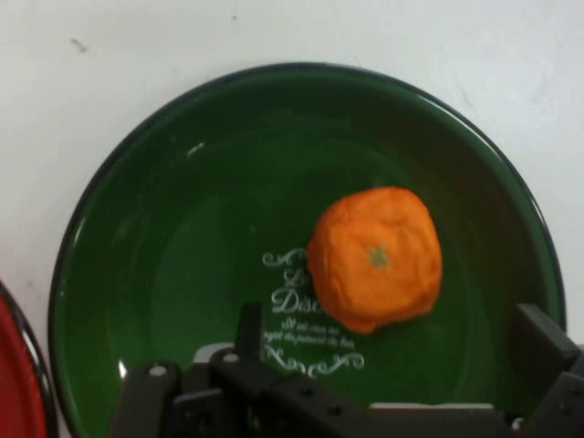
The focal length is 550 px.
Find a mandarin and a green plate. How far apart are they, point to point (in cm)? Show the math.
Mandarin: at (377, 259), depth ~ 23.1 cm
Green plate: at (182, 245), depth ~ 27.1 cm
Gap across the image ~ 8.9 cm
Depth gap = 27.1 - 23.1 = 4.0 cm
Straight-line distance = sqrt(gap across the image**2 + depth gap**2) = sqrt(8.9**2 + 4.0**2) = 9.8 cm
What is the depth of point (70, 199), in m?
0.281
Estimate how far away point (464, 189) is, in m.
0.265
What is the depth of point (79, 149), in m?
0.285
